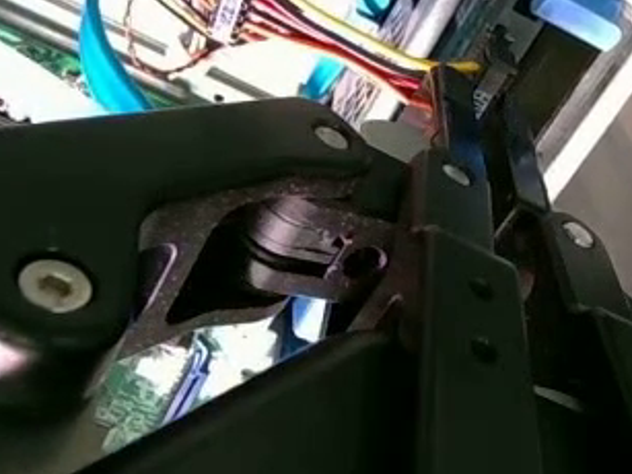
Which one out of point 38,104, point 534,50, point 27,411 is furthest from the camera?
point 38,104

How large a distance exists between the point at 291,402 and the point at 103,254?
0.073 ft

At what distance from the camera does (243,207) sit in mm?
107

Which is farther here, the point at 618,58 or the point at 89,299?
the point at 618,58

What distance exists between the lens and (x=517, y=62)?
15.5 centimetres

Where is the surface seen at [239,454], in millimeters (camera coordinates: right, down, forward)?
(-6, 19, 72)

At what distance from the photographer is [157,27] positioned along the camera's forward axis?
30.9cm

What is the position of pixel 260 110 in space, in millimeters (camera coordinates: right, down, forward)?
(-7, -17, 110)

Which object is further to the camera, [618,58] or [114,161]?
[618,58]

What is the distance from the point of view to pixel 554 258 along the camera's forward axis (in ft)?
0.373

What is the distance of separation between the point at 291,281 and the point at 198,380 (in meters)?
0.287

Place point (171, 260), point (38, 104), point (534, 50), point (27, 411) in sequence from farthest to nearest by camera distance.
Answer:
point (38, 104), point (534, 50), point (171, 260), point (27, 411)

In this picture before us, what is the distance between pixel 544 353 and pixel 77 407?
5.9cm

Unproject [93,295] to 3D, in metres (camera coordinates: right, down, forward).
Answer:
(-0.019, 0.005, 0.075)

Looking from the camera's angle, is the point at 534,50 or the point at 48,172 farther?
the point at 534,50

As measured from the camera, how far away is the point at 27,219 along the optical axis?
7.9cm

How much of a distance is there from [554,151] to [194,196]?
98 mm

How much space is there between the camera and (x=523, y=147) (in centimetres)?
13.9

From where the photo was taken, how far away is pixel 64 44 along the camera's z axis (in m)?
0.312

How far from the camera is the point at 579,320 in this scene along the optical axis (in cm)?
10.1

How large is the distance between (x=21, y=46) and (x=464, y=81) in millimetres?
214

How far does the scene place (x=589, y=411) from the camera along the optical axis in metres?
0.092

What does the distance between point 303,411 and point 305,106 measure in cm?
5.2
